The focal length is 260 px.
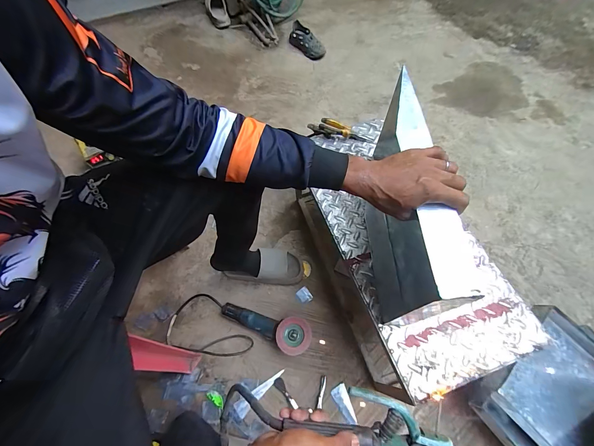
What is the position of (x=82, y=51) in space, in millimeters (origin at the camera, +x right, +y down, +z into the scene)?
(-172, -138, 209)

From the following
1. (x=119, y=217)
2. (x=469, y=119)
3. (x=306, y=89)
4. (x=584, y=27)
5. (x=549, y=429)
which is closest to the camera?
(x=119, y=217)

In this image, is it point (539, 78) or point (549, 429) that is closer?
point (549, 429)

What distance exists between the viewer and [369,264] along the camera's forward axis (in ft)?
1.934

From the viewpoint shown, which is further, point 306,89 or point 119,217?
point 306,89

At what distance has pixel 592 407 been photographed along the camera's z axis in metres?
0.626

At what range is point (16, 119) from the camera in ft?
0.612

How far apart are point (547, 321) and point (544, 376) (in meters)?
0.130

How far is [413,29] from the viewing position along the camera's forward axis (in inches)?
64.85

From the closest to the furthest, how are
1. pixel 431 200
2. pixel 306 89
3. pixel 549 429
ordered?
pixel 431 200 < pixel 549 429 < pixel 306 89

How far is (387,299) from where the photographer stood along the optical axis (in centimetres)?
54.1

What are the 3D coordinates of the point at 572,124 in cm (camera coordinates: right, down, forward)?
(122.1, -43.7, 115.0)

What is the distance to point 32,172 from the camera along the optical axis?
22.8cm

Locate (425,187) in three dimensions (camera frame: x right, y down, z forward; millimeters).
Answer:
(161, -44, 326)

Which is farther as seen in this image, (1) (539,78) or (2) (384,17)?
(2) (384,17)

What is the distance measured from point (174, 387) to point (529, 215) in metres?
1.347

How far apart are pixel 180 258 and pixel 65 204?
58.8 centimetres

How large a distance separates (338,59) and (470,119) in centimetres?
76.4

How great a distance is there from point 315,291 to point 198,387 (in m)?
0.445

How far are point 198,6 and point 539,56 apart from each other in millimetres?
2020

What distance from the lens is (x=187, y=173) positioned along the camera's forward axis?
384 millimetres

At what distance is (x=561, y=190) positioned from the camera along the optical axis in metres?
1.014

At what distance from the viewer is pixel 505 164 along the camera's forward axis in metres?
1.082
